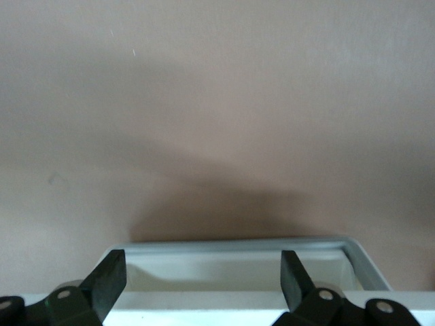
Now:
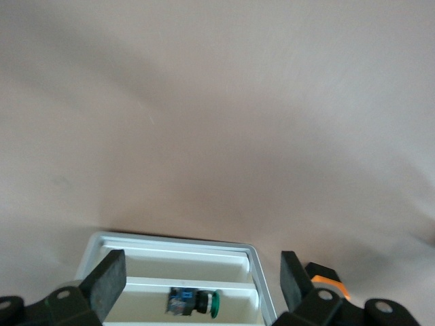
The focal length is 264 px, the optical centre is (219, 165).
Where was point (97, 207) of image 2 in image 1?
[107, 210]
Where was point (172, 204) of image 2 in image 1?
[202, 187]
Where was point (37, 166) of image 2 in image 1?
[26, 164]
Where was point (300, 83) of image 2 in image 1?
out of view
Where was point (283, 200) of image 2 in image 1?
[384, 142]
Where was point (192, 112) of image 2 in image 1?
[184, 20]
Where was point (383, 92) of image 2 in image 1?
out of view
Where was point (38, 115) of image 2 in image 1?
[5, 90]
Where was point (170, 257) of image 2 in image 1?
[219, 272]
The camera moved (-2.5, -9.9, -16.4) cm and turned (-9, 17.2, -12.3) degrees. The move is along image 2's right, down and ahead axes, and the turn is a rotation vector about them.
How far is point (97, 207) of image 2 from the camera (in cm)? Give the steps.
Same point in image 1: (107, 210)
Lens distortion: small
Corrected for the turn = (107, 210) rotated by (9, -17.2, 12.3) degrees = (-6, 134)
Disparity in x = -6 - 97 = -103 px
Pixels from centre = -6 - 219 = -225 px
Depth = (focal length × move right - pixels from centre × move ahead) / disparity = (264 × (-2.5) - (-225) × (-16.4)) / (-103) = (-660 - 3690) / (-103) = -4350 / (-103) = 42.2 cm
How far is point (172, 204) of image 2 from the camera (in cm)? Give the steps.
Same point in image 1: (202, 187)
Lens distortion: small
Corrected for the turn = (202, 187) rotated by (9, -17.2, 12.3) degrees = (119, 132)
Disparity in y = 132 - 204 = -72 px
Pixels from centre = 132 - 165 = -33 px
Depth = (focal length × move down - pixels from centre × move ahead) / disparity = (264 × (-9.9) - (-33) × (-16.4)) / (-72) = (-2613.6 - 541.2) / (-72) = -3154.8 / (-72) = 43.8 cm
